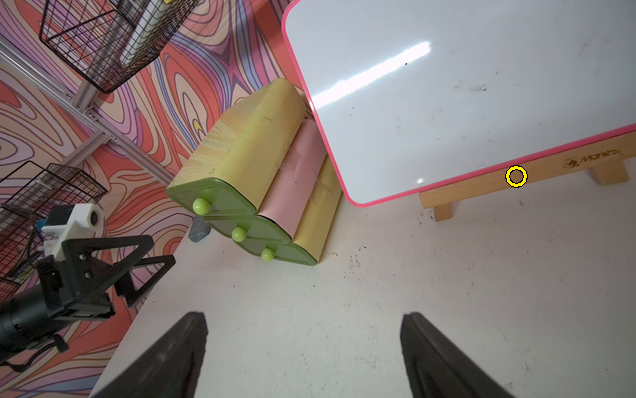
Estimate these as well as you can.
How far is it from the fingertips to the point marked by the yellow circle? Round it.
around 28 centimeters
